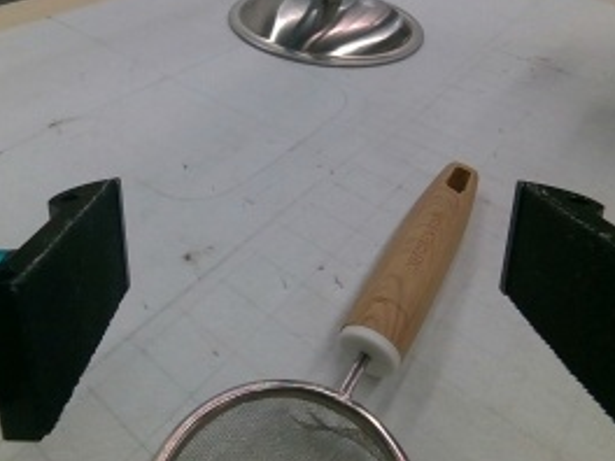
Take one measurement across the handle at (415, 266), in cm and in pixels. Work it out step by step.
Actual span ≈ 2.3 cm
Edges: (383, 251), (442, 280)
Span in the image = √((442 − 383)² + (280 − 251)²) = 66 px
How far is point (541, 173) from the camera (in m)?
0.260
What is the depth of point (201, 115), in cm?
28.0
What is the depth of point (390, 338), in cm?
15.5
